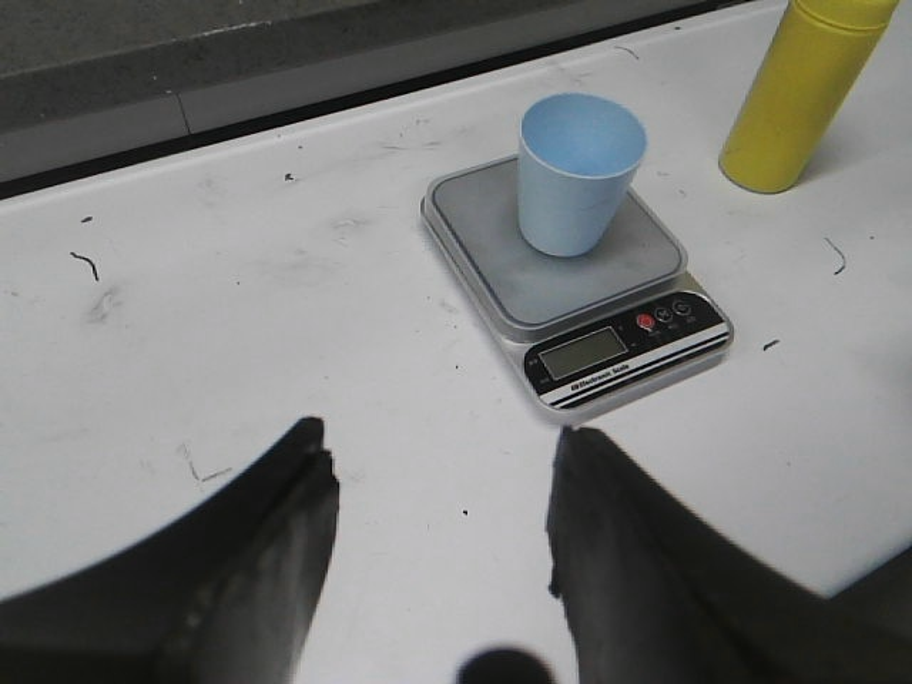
How wide does the cup measure, in millimetres? A rough figure will do. Spell it out.
sixty-eight millimetres
If you stretched a string from the bottle at (x=824, y=39) straight to the cup at (x=580, y=141), how long would it be, in millimetres? A rough figure will do. Spell it out.
one hundred sixty-nine millimetres
Compute the real length of the cup. I need it in millimetres. A rough figure will do. Spell it out.
one hundred millimetres
